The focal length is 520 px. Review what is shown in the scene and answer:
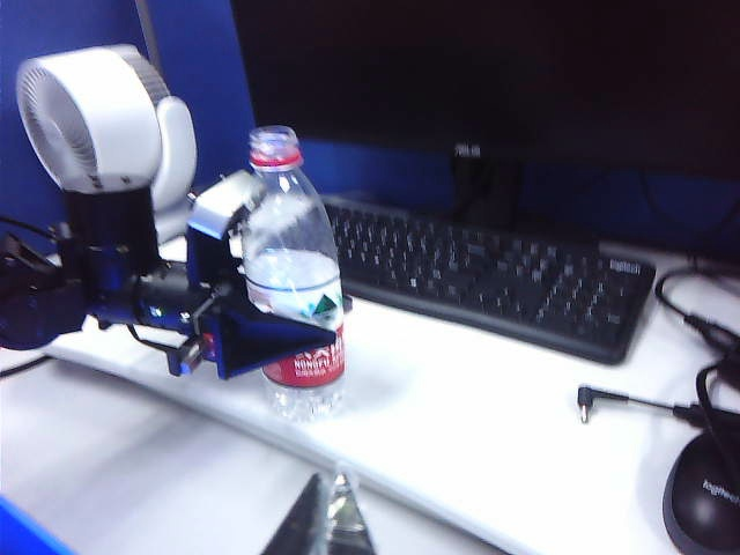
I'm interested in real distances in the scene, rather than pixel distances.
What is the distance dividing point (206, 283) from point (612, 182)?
0.501 metres

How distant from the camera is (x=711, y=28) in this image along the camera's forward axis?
40.9cm

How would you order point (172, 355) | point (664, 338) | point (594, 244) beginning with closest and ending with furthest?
point (172, 355), point (664, 338), point (594, 244)

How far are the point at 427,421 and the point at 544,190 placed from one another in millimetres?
399

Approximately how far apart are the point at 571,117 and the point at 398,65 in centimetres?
18.8

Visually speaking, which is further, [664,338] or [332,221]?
[332,221]

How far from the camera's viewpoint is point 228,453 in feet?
1.501

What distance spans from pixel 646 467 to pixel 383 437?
18.8cm

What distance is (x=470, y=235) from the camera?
24.48 inches

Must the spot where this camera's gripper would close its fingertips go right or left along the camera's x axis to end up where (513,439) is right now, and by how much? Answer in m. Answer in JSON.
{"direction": "right", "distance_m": 0.112}

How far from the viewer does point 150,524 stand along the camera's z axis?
1.329ft

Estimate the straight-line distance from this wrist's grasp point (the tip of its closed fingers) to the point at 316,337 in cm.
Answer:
28.2

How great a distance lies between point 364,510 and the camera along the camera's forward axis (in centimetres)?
39.4

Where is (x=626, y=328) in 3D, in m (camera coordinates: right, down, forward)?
(0.225, 0.048, 0.475)

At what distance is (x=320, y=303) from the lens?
370 millimetres

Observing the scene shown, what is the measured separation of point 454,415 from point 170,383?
0.852 feet

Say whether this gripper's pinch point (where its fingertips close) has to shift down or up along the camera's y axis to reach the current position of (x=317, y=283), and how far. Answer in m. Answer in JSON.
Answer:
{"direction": "up", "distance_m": 0.032}

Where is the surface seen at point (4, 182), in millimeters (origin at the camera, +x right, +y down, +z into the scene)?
(-564, -142, 797)

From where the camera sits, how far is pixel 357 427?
1.371 ft

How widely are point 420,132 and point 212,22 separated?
1.582 feet

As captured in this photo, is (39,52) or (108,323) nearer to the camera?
(108,323)

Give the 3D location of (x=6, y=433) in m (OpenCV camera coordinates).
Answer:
(-0.353, 0.150, 0.501)

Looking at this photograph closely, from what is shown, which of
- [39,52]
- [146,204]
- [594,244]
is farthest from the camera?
[39,52]

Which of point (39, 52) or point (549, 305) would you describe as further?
point (39, 52)

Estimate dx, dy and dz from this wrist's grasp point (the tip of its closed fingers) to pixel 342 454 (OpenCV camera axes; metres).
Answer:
(-0.017, 0.099, 0.304)

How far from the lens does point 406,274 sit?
578 mm

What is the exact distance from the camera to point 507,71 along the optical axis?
50.5 centimetres
